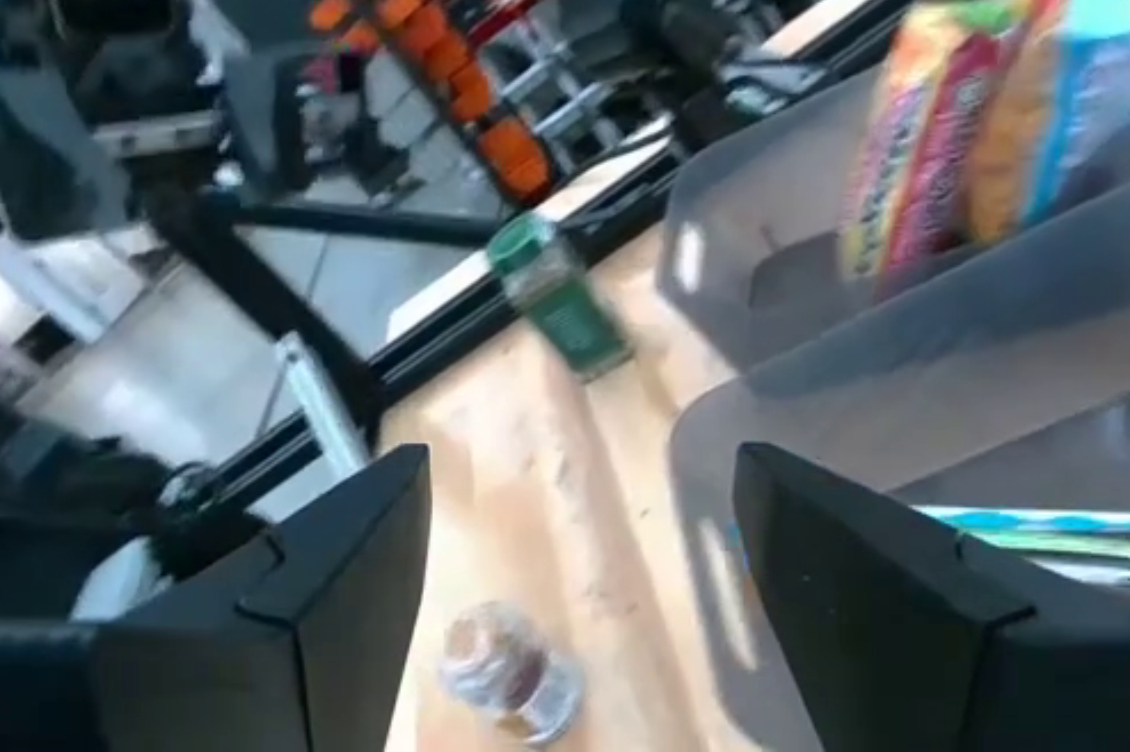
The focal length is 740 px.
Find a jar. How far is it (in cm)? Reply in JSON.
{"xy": [502, 670], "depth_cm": 29.5}
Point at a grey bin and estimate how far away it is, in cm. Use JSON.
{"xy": [868, 339], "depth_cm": 26.5}
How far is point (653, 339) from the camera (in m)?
0.477
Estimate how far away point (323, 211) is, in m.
0.559
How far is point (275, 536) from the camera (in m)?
0.074
